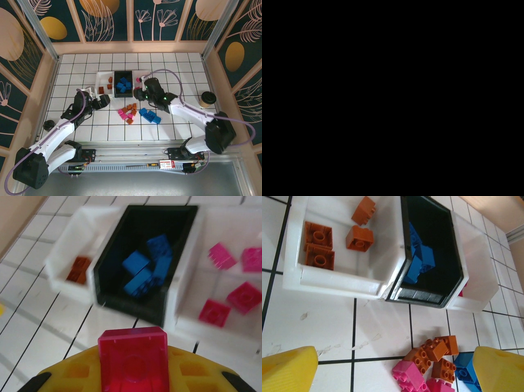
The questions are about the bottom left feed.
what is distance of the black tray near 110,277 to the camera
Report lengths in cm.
It's 27.5 centimetres away.
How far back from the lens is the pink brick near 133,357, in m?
0.068 metres, roughly.
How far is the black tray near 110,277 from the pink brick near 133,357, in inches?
About 8.5 inches.
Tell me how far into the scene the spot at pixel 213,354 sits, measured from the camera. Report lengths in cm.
21.9 centimetres from the camera.
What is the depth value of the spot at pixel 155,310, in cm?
Approximately 22.2 centimetres.
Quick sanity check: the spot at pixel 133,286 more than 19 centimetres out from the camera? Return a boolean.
True
